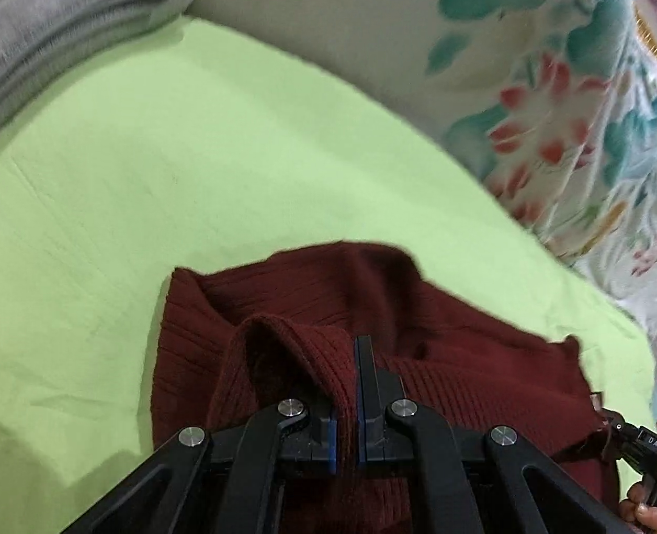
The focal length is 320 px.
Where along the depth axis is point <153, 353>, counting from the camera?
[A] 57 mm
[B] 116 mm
B
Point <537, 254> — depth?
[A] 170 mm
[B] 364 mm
B
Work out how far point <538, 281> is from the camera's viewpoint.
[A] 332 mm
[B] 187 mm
A
